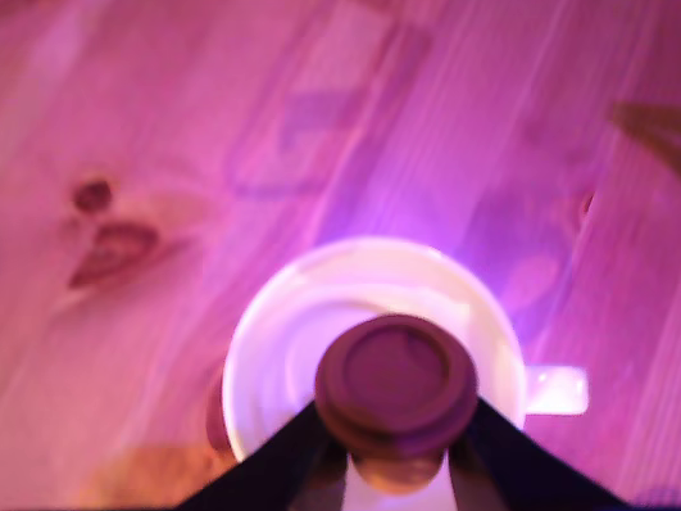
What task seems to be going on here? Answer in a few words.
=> Putting a capsule-like object into a mug, or taking it out
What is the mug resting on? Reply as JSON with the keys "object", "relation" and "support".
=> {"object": "mug", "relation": "on", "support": "wooden surface"}
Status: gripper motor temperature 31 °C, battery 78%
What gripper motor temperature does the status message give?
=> The gripper motor temperature is 31 °C.
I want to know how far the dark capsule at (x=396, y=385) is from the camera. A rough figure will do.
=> 0.09 m
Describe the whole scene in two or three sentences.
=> A gripper with dark jaws holds a round, brownish-purple object with a ringed top above a white mug. The mug stands on a wooden surface with visible grain and knots. Pink and purple light tints everything, and the picture is somewhat blurry.
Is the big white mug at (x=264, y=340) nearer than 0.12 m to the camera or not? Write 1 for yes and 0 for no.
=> 0
